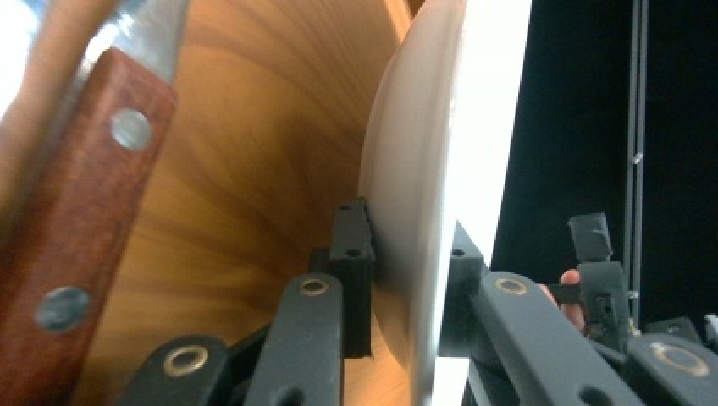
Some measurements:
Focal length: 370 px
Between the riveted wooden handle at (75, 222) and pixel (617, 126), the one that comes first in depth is the riveted wooden handle at (75, 222).
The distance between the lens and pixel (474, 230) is 203 mm.
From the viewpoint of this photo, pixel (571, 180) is 1167 mm away.
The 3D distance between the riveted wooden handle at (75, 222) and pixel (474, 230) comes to 184 mm.
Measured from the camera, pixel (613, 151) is 1137 mm away.
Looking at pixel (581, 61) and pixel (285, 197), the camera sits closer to pixel (285, 197).
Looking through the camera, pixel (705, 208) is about 1051 mm away.
